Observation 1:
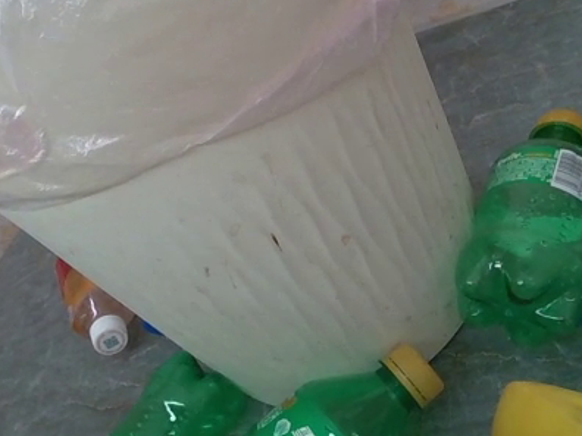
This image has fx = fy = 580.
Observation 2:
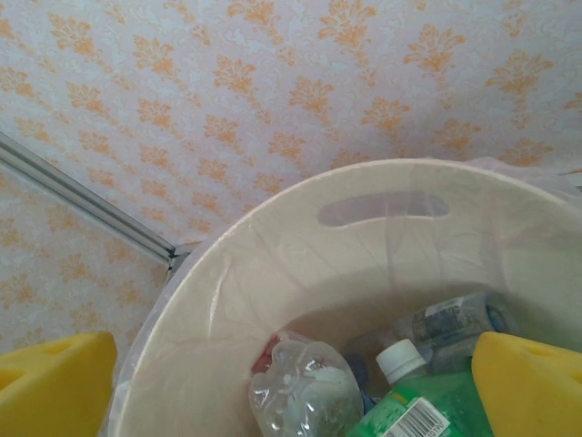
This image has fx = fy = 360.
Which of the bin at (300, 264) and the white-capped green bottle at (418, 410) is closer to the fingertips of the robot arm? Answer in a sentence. It's the white-capped green bottle.
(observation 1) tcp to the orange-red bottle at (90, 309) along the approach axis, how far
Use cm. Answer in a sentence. It's 33.2 centimetres.
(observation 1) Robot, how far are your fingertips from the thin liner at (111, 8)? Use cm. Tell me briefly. approx 12.4 centimetres
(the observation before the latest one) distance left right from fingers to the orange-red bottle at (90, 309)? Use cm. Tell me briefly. 10.0 centimetres left.
